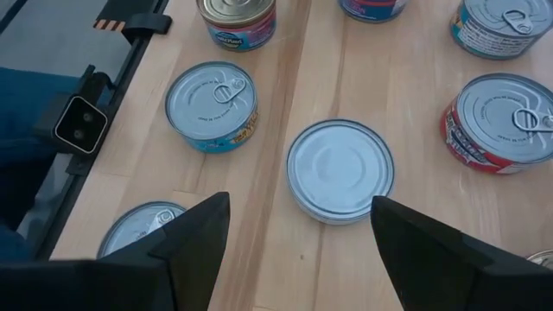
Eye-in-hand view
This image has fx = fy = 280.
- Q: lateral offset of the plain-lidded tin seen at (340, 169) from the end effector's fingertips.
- 4 centimeters to the right
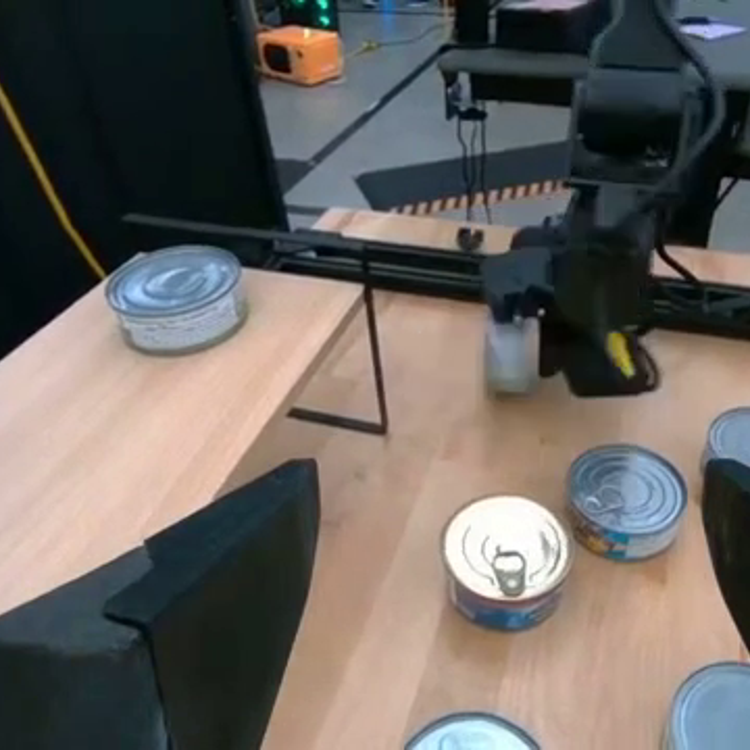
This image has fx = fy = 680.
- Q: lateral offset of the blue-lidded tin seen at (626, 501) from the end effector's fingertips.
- 12 centimeters to the right
